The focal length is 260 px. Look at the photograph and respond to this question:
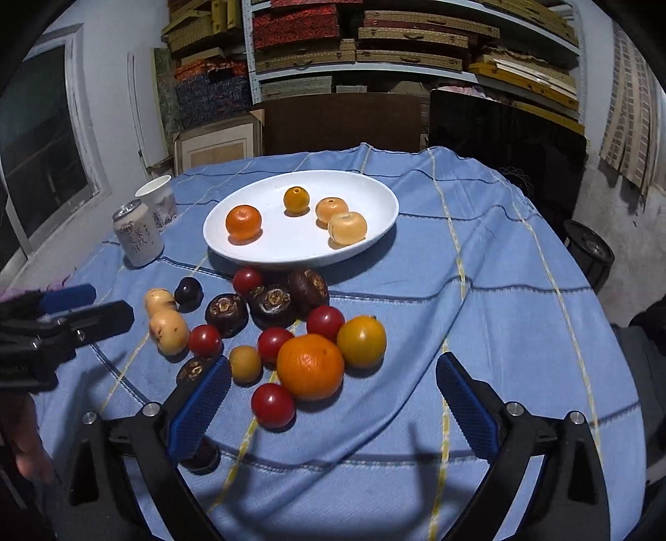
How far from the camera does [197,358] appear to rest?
179 millimetres

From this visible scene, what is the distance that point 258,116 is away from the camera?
3.639ft

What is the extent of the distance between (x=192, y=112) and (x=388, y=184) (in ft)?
5.208

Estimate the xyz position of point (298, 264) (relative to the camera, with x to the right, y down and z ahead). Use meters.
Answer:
(-0.033, -0.018, 0.234)

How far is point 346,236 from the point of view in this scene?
27.4 centimetres

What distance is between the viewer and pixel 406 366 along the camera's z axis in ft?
0.591

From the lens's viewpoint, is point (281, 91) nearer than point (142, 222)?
No

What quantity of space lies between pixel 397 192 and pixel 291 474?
405 millimetres

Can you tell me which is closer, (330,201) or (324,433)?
(324,433)

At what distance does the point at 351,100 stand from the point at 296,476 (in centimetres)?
138.6

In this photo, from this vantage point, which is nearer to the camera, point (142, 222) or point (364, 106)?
point (142, 222)

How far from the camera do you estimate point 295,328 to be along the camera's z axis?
0.222 m

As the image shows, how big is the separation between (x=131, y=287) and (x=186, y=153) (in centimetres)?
142.1

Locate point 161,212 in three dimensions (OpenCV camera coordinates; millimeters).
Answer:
(-298, -122, 356)

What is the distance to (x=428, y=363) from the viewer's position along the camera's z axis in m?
0.178

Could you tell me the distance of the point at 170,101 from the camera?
109.1 centimetres

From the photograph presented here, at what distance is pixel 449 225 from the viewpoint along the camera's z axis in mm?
329

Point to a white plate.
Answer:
(217, 241)
